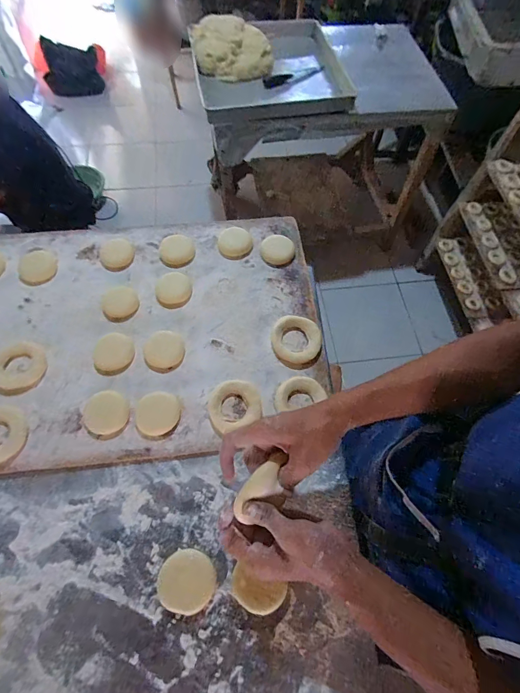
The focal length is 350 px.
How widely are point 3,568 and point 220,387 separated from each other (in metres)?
0.34

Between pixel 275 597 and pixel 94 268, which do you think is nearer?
pixel 275 597

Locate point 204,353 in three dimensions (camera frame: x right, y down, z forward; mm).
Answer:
(-86, 10, 541)

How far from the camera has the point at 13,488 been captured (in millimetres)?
467

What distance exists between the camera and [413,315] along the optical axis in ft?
5.31

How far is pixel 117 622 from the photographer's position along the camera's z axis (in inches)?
15.84

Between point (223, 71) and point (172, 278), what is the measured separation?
41.42 inches

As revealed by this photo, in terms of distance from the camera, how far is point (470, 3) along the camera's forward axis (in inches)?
61.20

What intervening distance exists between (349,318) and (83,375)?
134.7 centimetres

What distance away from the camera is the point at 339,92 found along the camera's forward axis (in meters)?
1.13

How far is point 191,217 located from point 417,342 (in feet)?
5.02

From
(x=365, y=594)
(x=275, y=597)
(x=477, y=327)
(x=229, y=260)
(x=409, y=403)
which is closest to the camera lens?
(x=365, y=594)

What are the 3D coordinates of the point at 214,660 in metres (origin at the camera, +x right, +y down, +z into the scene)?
(-0.051, 0.353, 0.386)

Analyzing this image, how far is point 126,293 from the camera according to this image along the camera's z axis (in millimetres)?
583

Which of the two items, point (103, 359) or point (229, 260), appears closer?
point (103, 359)

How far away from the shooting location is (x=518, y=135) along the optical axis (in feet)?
3.59

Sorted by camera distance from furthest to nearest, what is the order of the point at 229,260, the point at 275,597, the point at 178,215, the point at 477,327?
the point at 178,215, the point at 477,327, the point at 229,260, the point at 275,597

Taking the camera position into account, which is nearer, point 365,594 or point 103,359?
point 365,594

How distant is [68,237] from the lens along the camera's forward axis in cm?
63.9

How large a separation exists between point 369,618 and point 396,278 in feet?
5.14

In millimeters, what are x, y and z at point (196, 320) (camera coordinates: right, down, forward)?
(-102, -43, 567)

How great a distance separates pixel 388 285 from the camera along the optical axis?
64.87 inches

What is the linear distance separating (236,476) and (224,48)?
55.11 inches
